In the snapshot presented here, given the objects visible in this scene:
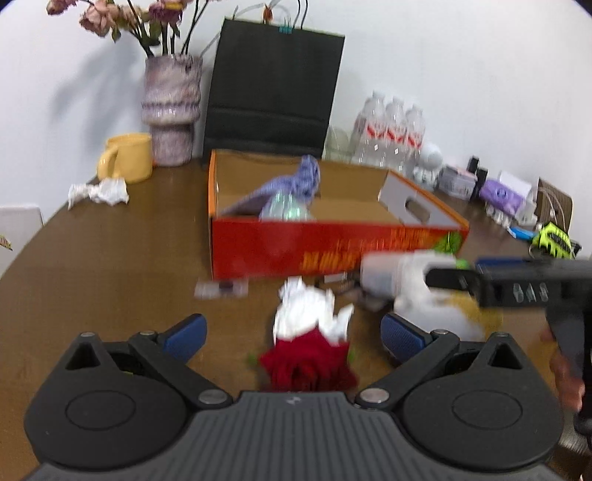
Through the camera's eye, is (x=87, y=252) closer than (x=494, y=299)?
No

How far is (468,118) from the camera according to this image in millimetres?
693

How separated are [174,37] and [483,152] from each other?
97.8 cm

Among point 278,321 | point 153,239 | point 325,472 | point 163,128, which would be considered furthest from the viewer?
point 163,128

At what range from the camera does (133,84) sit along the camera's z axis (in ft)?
1.65

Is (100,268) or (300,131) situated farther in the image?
(300,131)

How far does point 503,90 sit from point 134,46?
3.721 feet

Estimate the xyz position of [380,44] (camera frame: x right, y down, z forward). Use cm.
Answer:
(22.2, -52.9, 55.0)

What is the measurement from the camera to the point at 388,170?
19.85 inches

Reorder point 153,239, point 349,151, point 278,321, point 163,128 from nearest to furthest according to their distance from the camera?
point 278,321 → point 153,239 → point 163,128 → point 349,151

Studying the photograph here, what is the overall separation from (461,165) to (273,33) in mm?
721

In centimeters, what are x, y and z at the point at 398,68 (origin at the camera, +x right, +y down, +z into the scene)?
(28.0, -48.4, 59.2)

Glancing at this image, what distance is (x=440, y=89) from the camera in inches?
25.00

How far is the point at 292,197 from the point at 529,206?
813 millimetres

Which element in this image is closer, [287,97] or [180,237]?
[180,237]

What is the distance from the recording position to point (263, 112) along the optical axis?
1.688ft

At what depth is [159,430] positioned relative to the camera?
4.3 cm

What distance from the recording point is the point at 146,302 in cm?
22.5

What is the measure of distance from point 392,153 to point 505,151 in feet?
1.81

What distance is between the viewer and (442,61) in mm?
585

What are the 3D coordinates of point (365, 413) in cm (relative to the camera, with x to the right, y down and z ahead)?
(1.6, 3.7, 5.2)

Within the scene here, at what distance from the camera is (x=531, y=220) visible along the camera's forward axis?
0.70 metres

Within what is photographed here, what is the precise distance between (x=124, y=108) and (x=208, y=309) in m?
0.60
